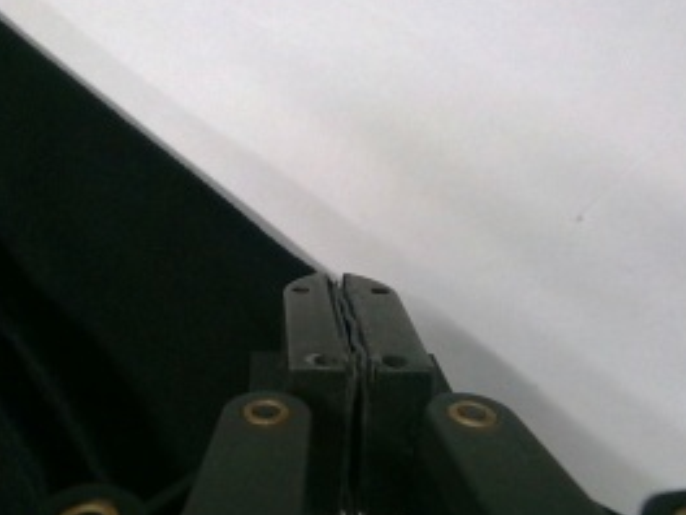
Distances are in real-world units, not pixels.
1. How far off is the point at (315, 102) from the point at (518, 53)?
5.6 cm
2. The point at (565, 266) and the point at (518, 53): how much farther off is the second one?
2.7 cm
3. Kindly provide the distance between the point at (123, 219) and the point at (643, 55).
13.8 cm
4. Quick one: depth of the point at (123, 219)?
13.1 cm
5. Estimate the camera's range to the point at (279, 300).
11.3 cm
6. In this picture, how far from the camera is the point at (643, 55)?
15.6 cm
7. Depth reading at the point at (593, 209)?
13.8 cm
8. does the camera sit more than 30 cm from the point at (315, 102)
no
